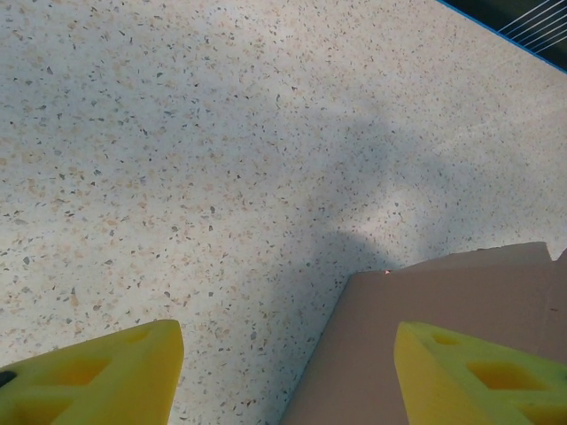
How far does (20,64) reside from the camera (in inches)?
7.06

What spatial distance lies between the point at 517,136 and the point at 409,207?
254 mm

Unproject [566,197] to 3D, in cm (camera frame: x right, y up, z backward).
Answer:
(40.8, 2.0, -49.2)

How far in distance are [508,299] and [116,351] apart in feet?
0.485

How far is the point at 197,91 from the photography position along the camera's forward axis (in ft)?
0.748

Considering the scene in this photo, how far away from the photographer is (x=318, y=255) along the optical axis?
0.836 ft

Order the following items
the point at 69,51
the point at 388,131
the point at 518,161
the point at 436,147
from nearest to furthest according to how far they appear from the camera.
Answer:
1. the point at 69,51
2. the point at 388,131
3. the point at 436,147
4. the point at 518,161

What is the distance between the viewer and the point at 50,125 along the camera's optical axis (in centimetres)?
18.1

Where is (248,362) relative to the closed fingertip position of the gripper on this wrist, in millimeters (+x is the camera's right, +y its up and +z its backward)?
(-23, -59, -121)

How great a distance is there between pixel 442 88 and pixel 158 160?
32.1cm

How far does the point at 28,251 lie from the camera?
0.167 m

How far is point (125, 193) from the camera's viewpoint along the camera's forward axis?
194 millimetres

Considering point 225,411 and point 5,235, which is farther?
point 225,411

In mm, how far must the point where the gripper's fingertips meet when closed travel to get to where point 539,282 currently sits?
110

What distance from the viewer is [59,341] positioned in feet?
0.549

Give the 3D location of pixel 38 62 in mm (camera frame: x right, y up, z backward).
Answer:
(-132, 80, -183)

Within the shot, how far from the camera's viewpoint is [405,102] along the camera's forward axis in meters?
0.339

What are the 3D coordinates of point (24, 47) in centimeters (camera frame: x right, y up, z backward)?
(-13.8, 8.8, -18.2)

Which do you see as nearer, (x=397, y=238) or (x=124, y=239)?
(x=124, y=239)

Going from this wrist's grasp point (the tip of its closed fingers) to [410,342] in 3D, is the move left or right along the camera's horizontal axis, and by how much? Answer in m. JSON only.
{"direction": "right", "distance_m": 0.029}

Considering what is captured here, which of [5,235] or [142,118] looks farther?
[142,118]

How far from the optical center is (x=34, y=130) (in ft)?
0.581

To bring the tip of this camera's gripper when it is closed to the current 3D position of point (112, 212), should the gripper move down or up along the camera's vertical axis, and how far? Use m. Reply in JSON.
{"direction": "up", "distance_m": 0.034}

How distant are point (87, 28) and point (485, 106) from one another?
0.426m

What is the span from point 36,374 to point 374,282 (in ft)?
0.664

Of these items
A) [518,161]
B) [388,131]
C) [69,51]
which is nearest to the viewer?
[69,51]

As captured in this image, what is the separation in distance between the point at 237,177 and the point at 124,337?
0.532 feet
